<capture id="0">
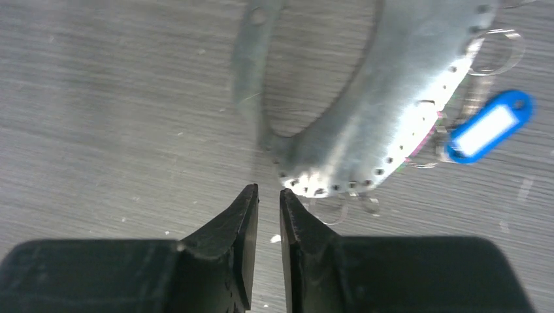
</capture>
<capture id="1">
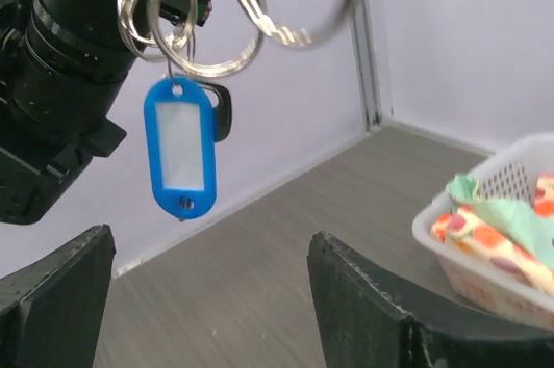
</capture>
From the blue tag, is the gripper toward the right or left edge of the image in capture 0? Left.
